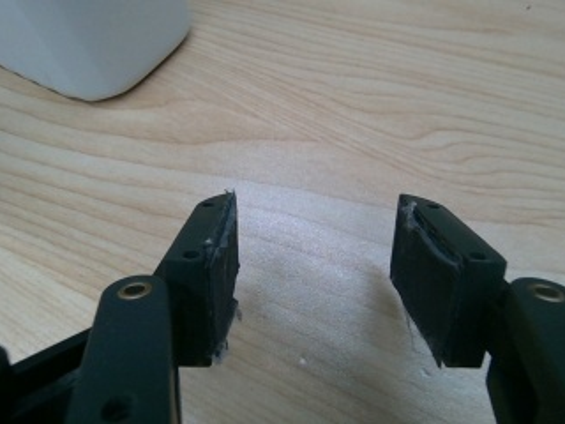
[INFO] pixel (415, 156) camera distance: 13.9 cm
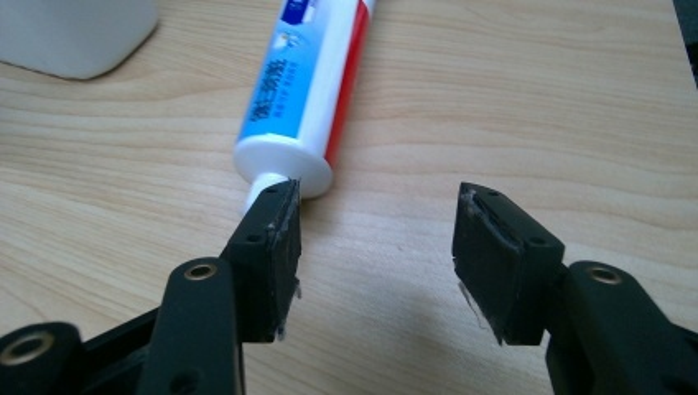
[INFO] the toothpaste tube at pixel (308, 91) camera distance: 13.4 cm
